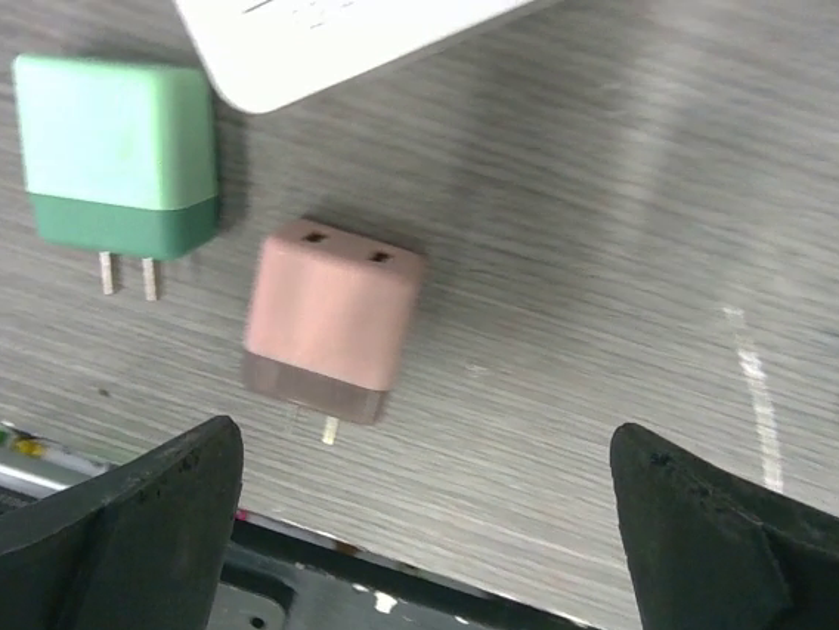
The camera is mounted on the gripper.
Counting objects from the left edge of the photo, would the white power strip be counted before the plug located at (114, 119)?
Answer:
no
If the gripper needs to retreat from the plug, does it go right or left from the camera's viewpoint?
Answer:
right
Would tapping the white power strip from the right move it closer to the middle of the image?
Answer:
no
